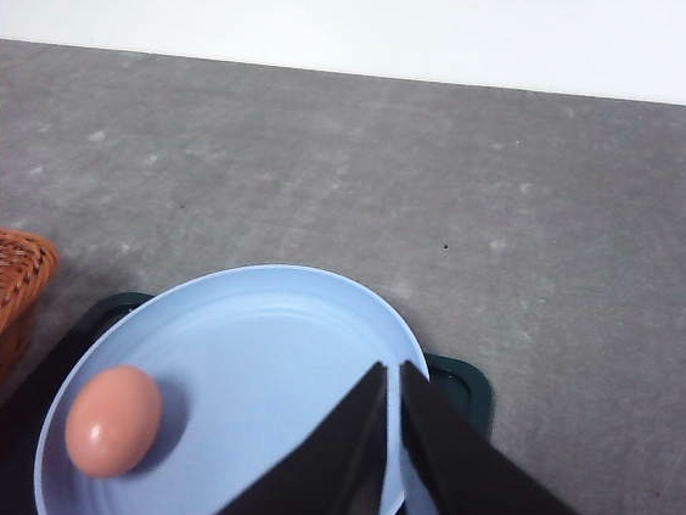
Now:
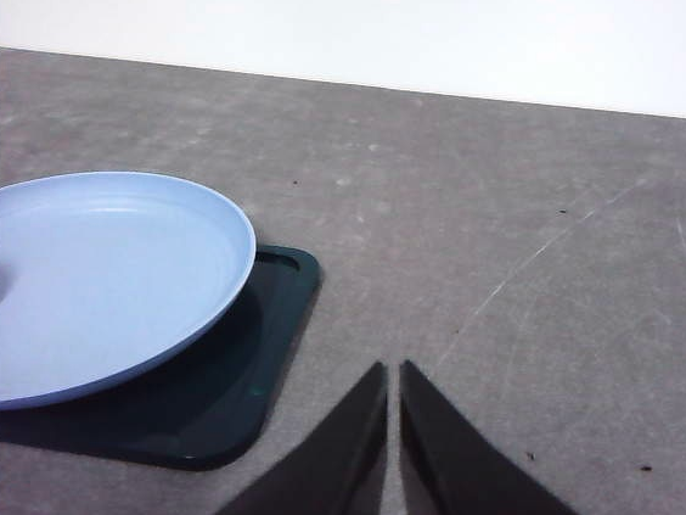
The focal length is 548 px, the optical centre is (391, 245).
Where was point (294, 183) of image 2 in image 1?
[445, 247]
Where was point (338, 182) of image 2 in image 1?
[492, 245]
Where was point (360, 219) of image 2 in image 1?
[524, 306]
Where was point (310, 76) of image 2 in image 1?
[444, 78]
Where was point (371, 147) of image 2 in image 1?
[523, 188]
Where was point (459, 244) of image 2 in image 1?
[643, 347]
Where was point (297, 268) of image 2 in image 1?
[468, 392]
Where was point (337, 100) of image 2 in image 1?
[476, 113]
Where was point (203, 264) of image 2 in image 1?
hidden
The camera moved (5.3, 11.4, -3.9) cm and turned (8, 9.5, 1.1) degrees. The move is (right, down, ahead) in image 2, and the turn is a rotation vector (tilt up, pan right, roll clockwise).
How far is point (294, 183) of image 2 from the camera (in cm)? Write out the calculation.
Match in image 1: (445, 247)
Lens distortion: small
Corrected for the turn = (445, 247) rotated by (-8, -9.5, -1.1) degrees = (355, 324)
Parallax in y = 324 - 183 = 141 px
Pixels from centre = 324 - 245 = 79 px
Depth = (focal length * move down - pixels from centre * move ahead) / parallax = (548 * 11.4 - 79 * (-3.9)) / 141 = (6247.2 - (-308.1)) / 141 = 6555.3 / 141 = 46.5 cm
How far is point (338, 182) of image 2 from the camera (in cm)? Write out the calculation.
Match in image 1: (492, 245)
Lens distortion: small
Corrected for the turn = (492, 245) rotated by (-8, -9.5, -1.1) degrees = (401, 320)
Parallax in y = 320 - 182 = 138 px
Pixels from centre = 320 - 245 = 75 px
Depth = (focal length * move down - pixels from centre * move ahead) / parallax = (548 * 11.4 - 75 * (-3.9)) / 138 = (6247.2 - (-292.5)) / 138 = 6539.7 / 138 = 47.4 cm
